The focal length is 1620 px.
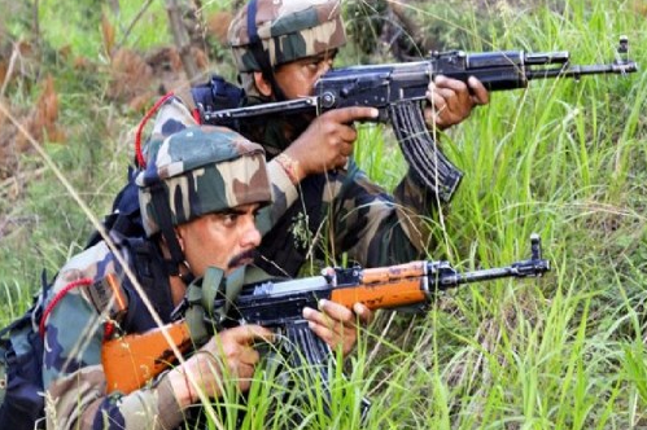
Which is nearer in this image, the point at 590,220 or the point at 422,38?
the point at 590,220

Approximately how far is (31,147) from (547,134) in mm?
4150

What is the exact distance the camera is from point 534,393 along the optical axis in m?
4.30

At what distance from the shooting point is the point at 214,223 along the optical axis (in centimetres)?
474

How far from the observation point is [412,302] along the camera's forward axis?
14.9 feet

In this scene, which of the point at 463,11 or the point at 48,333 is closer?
the point at 48,333

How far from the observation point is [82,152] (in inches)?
308

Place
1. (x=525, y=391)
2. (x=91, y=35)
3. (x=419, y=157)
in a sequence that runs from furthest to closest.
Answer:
(x=91, y=35) → (x=419, y=157) → (x=525, y=391)

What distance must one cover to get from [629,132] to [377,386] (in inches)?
58.2

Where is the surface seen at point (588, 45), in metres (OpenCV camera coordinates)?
(0.95, -0.61, 5.82)

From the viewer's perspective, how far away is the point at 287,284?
15.3ft

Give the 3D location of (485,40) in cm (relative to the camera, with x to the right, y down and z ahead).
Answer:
(61, -65, 605)

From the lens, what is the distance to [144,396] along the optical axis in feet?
15.0

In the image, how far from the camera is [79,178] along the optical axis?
766 cm

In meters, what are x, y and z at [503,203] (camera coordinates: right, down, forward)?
(0.59, -0.04, 5.33)

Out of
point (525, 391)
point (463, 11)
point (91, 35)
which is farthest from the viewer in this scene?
point (91, 35)

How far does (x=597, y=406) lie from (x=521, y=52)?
4.03 feet

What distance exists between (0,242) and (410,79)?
293cm

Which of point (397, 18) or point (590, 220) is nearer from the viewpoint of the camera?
point (590, 220)

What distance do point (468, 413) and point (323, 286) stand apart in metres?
0.55

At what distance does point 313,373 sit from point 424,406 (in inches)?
16.5

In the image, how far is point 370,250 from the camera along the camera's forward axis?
17.9ft

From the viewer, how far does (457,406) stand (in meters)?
4.72
